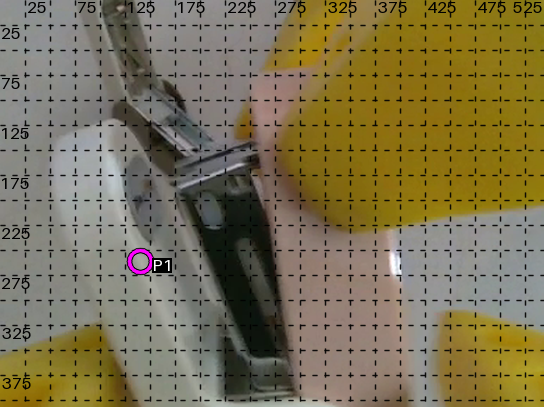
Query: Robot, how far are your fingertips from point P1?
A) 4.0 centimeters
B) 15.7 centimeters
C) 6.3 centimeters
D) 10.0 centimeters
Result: A
